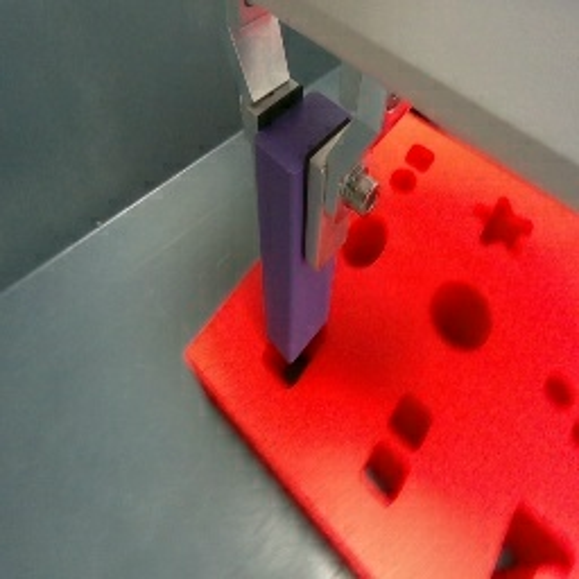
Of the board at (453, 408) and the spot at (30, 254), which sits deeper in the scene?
The spot at (30, 254) is the more distant one.
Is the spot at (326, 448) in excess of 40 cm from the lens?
No.
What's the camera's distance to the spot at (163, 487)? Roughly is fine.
I'd say 23 cm.
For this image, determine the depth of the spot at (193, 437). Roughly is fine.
24 cm.
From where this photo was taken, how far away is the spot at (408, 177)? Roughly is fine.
It's about 26 cm away.
